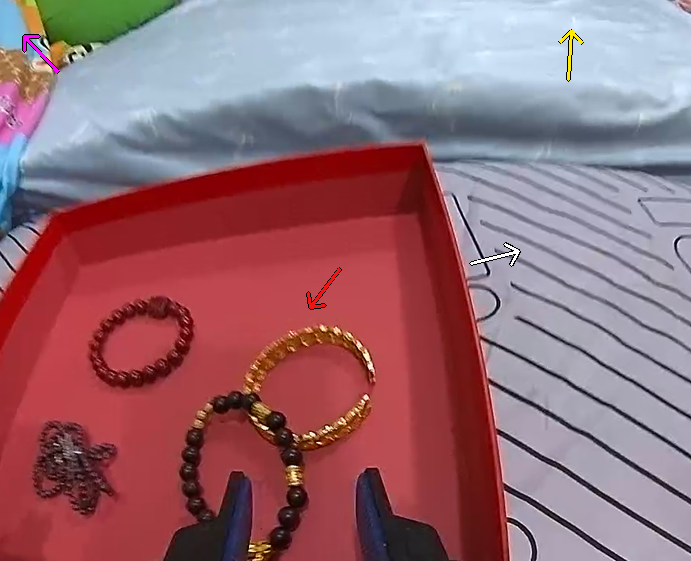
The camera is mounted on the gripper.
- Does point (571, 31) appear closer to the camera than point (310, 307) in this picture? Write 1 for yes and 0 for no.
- 0
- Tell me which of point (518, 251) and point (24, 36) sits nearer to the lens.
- Point (518, 251).
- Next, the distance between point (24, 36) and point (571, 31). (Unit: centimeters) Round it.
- approx 81 centimeters
